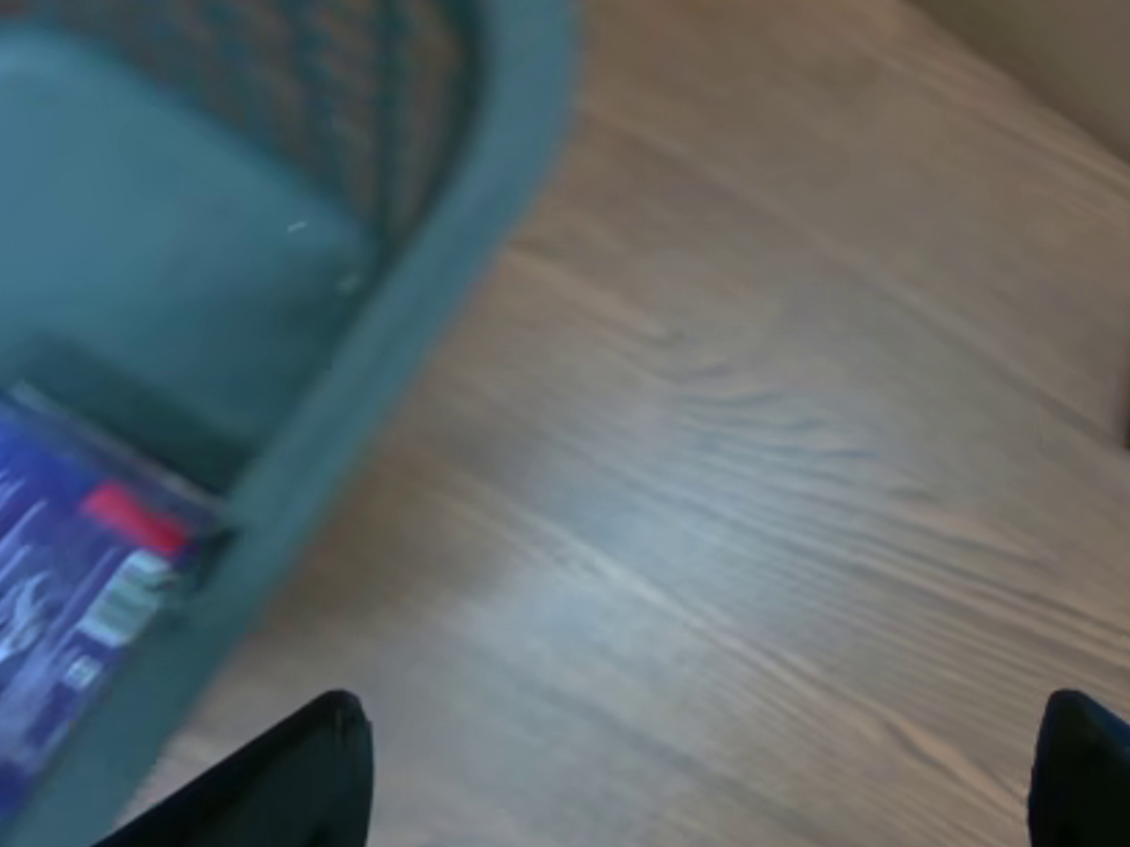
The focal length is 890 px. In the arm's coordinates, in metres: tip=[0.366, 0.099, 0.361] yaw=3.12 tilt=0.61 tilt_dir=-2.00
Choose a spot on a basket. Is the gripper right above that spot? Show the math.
Basket: at (179, 141)
Where the gripper would land: (487, 562)
Offset right in the picture ≈ -0.145 m
Offset up in the picture ≈ 0.190 m
Picture right, in the arm's axes = (cos(yaw), sin(yaw)) = (cos(3.12), sin(3.12)) = (-1.000, 0.022)
Picture up, in the arm's axes = (-sin(yaw), cos(yaw)) = (-0.022, -1.000)
Move = offset right × picture right + offset up × picture up = -0.145 × (-1.000, 0.022) + 0.190 × (-0.022, -1.000) = (0.141, -0.193) m
New position = tip + move = (0.366, 0.099) + (0.141, -0.193) = (0.507, -0.094) m
Distance to move = √(0.141² + (-0.193)²) = 0.239 m
Lined up (within 0.02 m)? 0.239 ≥ 0.02, so no
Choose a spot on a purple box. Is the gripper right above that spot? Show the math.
Purple box: at (4, 560)
Where the gripper would land: (487, 562)
Offset right in the picture ≈ -0.178 m
Offset up in the picture ≈ 0.004 m
Picture right, in the arm's axes = (cos(yaw), sin(yaw)) = (cos(3.12), sin(3.12)) = (-1.000, 0.022)
Picture up, in the arm's axes = (-sin(yaw), cos(yaw)) = (-0.022, -1.000)
Move = offset right × picture right + offset up × picture up = -0.178 × (-1.000, 0.022) + 0.004 × (-0.022, -1.000) = (0.178, -0.008) m
New position = tip + move = (0.366, 0.099) + (0.178, -0.008) = (0.544, 0.091) m
Distance to move = √(0.178² + (-0.008)²) = 0.178 m
Lined up (within 0.02 m)? 0.178 ≥ 0.02, so no
